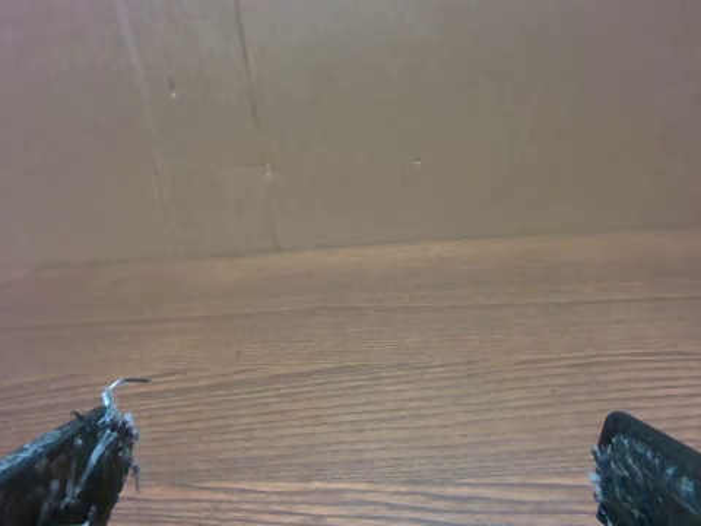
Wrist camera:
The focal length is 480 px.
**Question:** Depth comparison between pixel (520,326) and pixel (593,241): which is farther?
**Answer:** pixel (593,241)

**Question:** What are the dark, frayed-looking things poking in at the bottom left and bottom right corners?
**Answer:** They appear to be the gripper's two fingers, with worn, shredded coverings.

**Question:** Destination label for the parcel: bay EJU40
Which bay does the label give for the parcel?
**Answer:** Bay EJU40

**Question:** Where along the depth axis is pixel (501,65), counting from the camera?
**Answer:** 20.8 inches

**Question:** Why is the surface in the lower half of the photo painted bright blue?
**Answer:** It isn't bright blue; it is brown.

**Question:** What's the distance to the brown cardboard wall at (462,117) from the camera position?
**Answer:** 22.0 inches

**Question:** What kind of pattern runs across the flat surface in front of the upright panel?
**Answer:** It has a wood-grain pattern of darker lines running roughly side to side.

